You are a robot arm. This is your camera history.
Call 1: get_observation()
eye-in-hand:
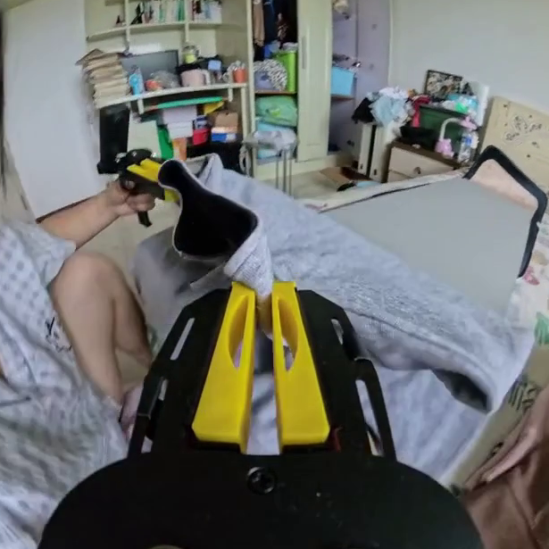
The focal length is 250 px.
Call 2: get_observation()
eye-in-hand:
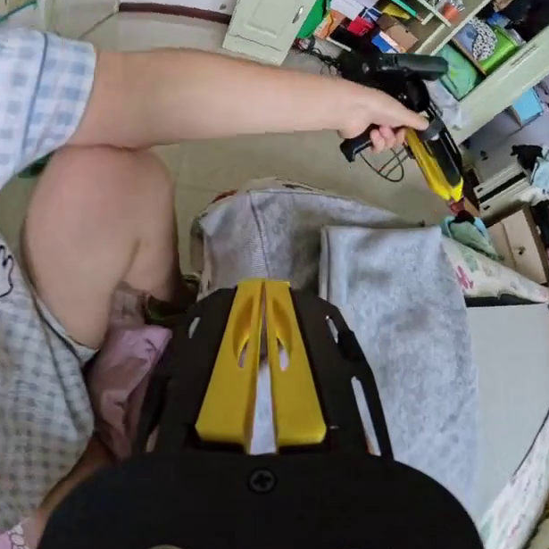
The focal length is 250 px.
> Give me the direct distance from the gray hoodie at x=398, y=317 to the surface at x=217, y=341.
about 21 cm
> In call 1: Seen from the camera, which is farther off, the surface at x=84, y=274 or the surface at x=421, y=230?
the surface at x=421, y=230
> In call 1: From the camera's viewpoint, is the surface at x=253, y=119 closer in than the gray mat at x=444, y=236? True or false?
false
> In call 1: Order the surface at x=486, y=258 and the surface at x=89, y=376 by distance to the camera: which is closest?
the surface at x=89, y=376
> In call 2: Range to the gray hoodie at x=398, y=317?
about 23 cm
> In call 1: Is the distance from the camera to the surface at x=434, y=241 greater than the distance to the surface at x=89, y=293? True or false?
true
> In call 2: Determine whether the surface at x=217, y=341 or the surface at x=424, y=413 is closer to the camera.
the surface at x=217, y=341
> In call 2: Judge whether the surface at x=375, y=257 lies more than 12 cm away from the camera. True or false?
true
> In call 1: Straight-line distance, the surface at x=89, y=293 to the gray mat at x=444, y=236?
about 78 cm
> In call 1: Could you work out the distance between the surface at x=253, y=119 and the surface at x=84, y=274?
about 201 cm
